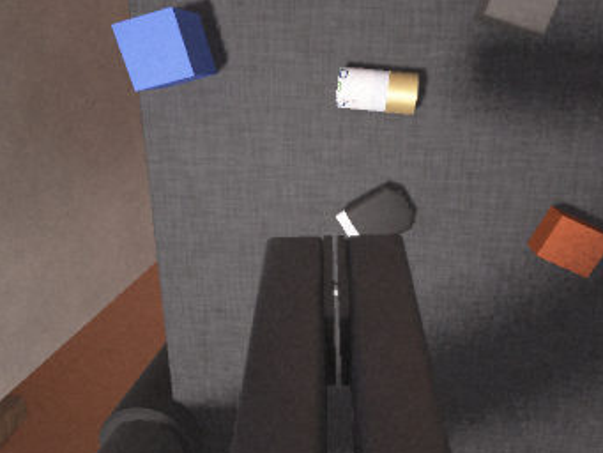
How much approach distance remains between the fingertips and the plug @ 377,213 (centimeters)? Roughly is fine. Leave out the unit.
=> 18
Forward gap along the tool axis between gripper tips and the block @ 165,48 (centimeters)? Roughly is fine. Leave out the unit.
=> 20
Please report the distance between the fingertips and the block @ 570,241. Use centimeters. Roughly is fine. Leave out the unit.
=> 25
